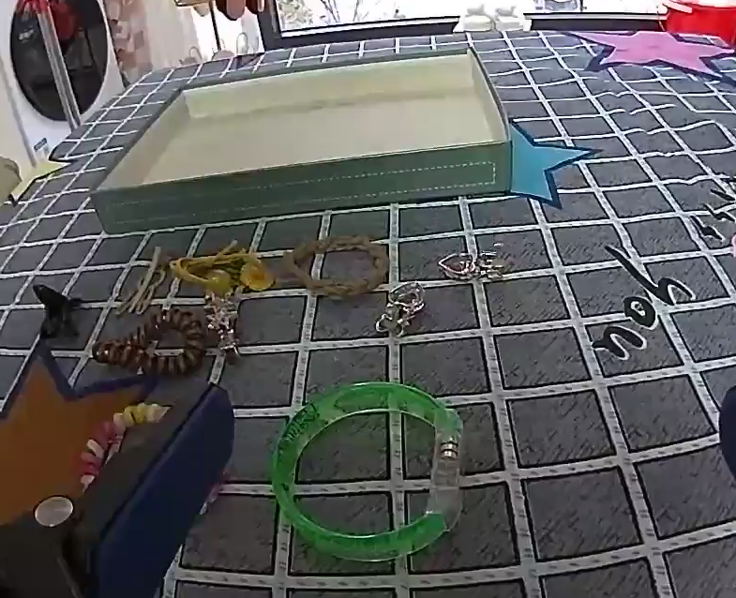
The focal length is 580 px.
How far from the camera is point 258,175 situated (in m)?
0.35

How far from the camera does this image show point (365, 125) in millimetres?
452

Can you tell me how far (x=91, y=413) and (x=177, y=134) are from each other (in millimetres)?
323

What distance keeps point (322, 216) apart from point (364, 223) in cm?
3.0

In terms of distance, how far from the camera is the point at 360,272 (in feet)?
1.02

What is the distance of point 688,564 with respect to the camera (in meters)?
0.16

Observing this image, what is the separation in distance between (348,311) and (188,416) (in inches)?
7.63

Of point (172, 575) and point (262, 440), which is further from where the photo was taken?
point (262, 440)

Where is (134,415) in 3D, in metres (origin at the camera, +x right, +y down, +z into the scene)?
(-0.109, 0.055, 0.248)

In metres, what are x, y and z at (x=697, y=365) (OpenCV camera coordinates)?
(0.141, 0.033, 0.221)

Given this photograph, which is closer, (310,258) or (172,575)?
(172,575)

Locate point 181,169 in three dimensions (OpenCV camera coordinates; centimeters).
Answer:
(-15.4, -10.0, 44.4)

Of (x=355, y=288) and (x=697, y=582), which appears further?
(x=355, y=288)

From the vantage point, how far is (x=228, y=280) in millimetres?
303

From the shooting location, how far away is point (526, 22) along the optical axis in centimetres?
185.2

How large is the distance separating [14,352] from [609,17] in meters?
2.27

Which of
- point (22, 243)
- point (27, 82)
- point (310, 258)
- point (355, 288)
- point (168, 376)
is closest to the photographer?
point (168, 376)

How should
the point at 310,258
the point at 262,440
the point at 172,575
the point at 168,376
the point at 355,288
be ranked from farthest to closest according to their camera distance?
the point at 310,258, the point at 355,288, the point at 168,376, the point at 262,440, the point at 172,575

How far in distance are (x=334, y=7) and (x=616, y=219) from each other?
84.88 inches

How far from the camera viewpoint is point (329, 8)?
6.990 feet

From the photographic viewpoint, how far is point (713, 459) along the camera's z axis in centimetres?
18.6

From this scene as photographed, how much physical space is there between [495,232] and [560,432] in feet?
0.46

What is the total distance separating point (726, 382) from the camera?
0.21 m
